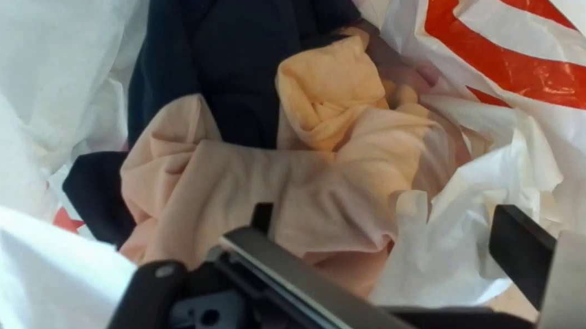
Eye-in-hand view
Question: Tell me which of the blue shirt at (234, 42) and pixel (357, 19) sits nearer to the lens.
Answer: blue shirt at (234, 42)

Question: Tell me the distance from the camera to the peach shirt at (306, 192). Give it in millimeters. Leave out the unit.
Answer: 212

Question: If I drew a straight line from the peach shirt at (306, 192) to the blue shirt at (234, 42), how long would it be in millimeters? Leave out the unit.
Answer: 95

